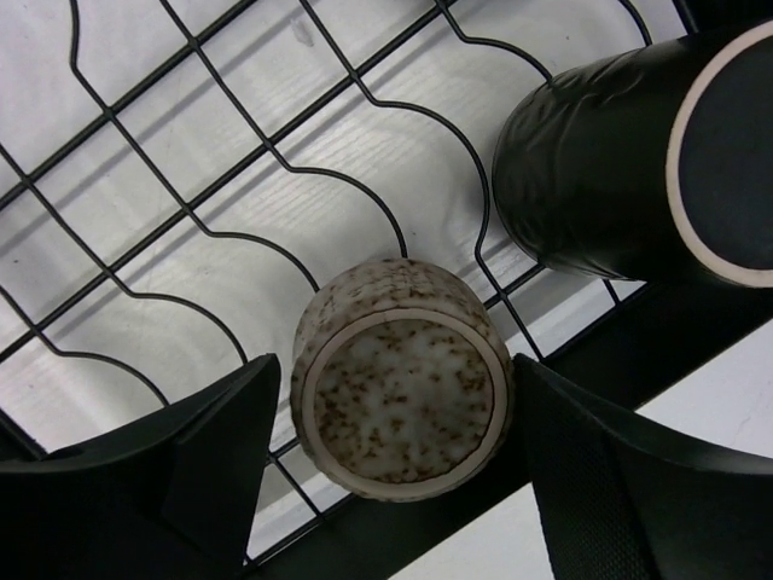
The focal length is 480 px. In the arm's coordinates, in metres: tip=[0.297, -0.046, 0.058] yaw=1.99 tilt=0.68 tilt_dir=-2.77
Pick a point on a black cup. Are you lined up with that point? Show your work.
Black cup: at (593, 169)
Spot straight below the gripper: (391, 354)
Offset right in the picture ~ 0.045 m
Offset up in the picture ~ 0.054 m
Picture right, in the arm's axes = (cos(yaw), sin(yaw)) = (cos(1.99), sin(1.99)) = (-0.407, 0.913)
Picture up, in the arm's axes = (-sin(yaw), cos(yaw)) = (-0.913, -0.407)
Move = offset right * picture right + offset up * picture up = 0.045 * (-0.407, 0.913) + 0.054 * (-0.913, -0.407) = (-0.068, 0.019) m
Target = tip + move = (0.297, -0.046) + (-0.068, 0.019) = (0.229, -0.027) m
Distance to move = sqrt((-0.068)**2 + 0.019**2) = 0.071 m
Lined up (within 0.02 m)? 0.071 >= 0.02, so no
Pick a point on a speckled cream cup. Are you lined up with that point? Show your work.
Speckled cream cup: at (395, 393)
Spot straight below the gripper: (391, 354)
Offset right in the picture ~ 0.001 m
Offset up in the picture ~ -0.005 m
Picture right, in the arm's axes = (cos(yaw), sin(yaw)) = (cos(1.99), sin(1.99)) = (-0.407, 0.913)
Picture up, in the arm's axes = (-sin(yaw), cos(yaw)) = (-0.913, -0.407)
Move = offset right * picture right + offset up * picture up = 0.001 * (-0.407, 0.913) + (-0.005) * (-0.913, -0.407) = (0.004, 0.003) m
Target = tip + move = (0.297, -0.046) + (0.004, 0.003) = (0.301, -0.043) m
Distance to move = sqrt(0.004**2 + 0.003**2) = 0.005 m
Lined up (within 0.02 m)? 0.005 < 0.02, so yes
